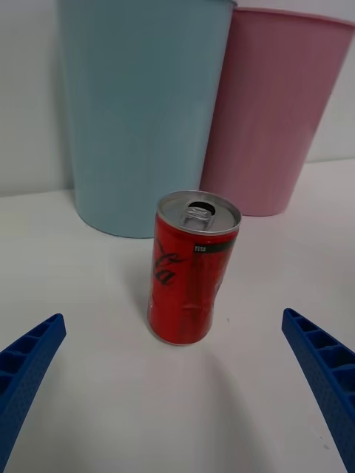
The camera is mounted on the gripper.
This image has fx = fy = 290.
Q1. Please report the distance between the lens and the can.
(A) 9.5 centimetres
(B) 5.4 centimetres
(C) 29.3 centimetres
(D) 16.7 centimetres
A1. D

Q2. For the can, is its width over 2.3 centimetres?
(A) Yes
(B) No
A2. A

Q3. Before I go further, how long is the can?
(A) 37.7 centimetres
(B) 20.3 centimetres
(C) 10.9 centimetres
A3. C

